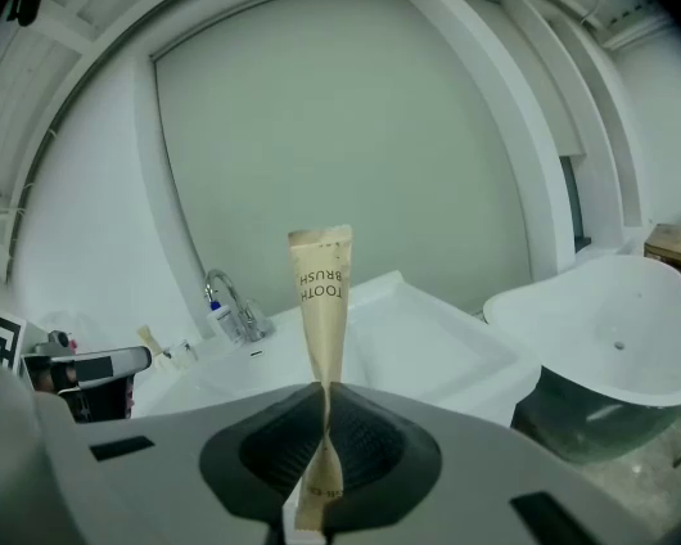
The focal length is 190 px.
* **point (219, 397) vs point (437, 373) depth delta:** 10.0 inches
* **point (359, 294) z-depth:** 24.6 inches
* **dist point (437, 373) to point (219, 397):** 25.3 inches
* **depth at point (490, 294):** 31.2 inches
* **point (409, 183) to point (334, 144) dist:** 12.7 inches
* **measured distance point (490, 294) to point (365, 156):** 32.6 inches
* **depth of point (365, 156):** 27.1 inches
